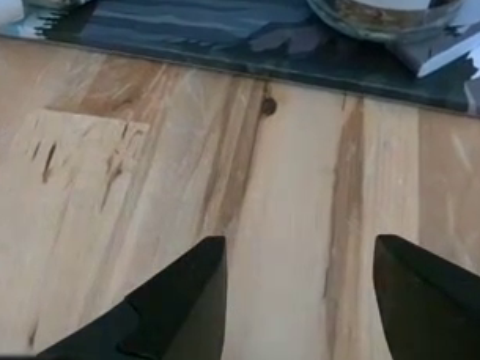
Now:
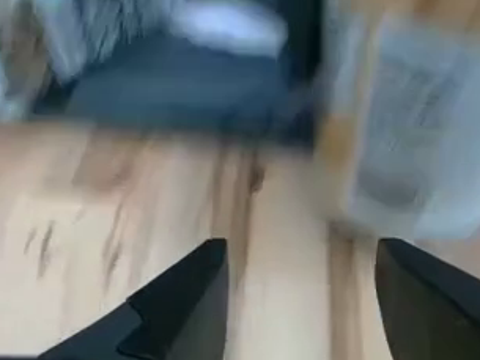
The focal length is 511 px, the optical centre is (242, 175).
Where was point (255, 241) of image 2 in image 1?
[259, 166]
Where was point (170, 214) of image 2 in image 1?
[176, 136]
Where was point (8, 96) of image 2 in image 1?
[27, 12]
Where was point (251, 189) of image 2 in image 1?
[260, 115]
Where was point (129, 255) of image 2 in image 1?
[131, 172]
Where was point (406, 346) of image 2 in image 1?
on the gripper
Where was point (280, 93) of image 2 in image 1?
[300, 24]
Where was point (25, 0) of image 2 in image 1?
out of view
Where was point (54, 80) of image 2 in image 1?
out of view
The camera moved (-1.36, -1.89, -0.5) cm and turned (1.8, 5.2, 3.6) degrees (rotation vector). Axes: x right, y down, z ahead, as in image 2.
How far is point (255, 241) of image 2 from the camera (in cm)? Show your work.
In image 1: (259, 166)
Lens distortion: small
Without the rotation = (259, 166) rotated by (-1.8, -5.2, -3.6) degrees = (213, 182)
Parallax in y = 182 − 241 = -59 px
Pixels from centre = 182 − 175 = 7 px
Depth = (focal length × move down − pixels from centre × move ahead) / parallax = (511 × (-1.89) − 7 × (-0.5)) / (-59) = (-965.79 − (-3.5)) / (-59) = -962.29 / (-59) = 16.3 cm
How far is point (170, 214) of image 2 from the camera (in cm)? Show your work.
In image 1: (176, 136)
Lens distortion: small
Without the rotation = (176, 136) rotated by (-1.8, -5.2, -3.6) degrees = (126, 157)
Parallax in y = 157 − 214 = -57 px
Pixels from centre = 157 − 175 = -18 px
Depth = (focal length × move down − pixels from centre × move ahead) / parallax = (511 × (-1.89) − (-18) × (-0.5)) / (-57) = (-965.79 − 9) / (-57) = -974.79 / (-57) = 17.1 cm
